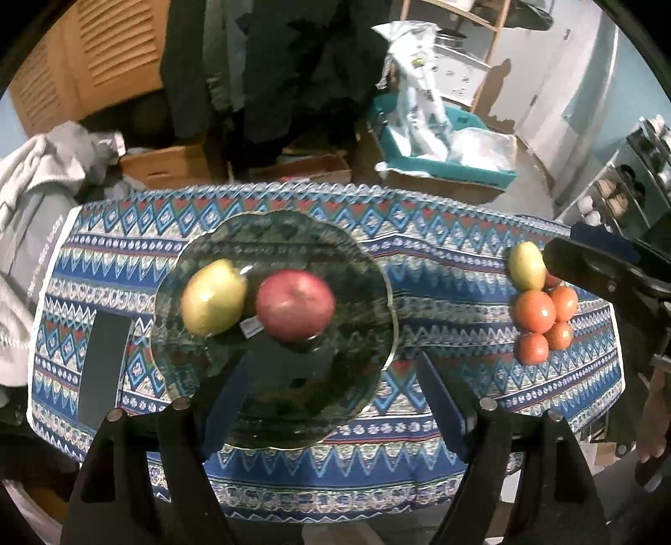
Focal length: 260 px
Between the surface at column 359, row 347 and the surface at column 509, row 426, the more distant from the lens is the surface at column 359, row 347.
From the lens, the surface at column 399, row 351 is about 0.253 metres away.
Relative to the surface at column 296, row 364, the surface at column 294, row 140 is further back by 0.473 metres.
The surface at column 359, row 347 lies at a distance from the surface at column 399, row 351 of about 0.043 metres.
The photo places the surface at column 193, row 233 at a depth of 0.301 metres.
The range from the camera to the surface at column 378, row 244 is 0.310 metres.
